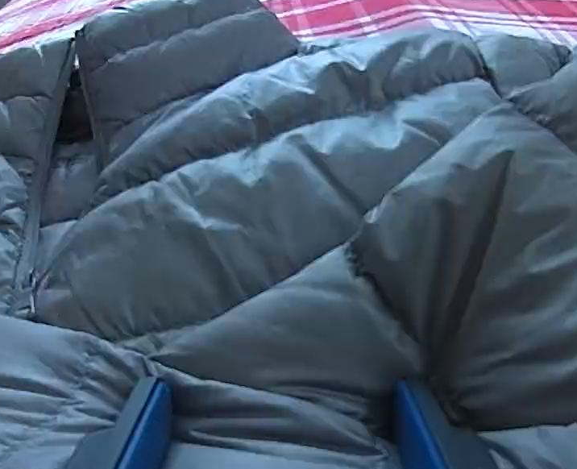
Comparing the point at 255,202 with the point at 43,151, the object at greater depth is the point at 43,151.
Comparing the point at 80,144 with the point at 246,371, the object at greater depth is the point at 80,144.
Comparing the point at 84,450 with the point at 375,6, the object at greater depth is the point at 375,6.
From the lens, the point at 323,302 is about 4 inches away.
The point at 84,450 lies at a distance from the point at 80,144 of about 7 inches.
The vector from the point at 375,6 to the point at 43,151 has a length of 9 inches.
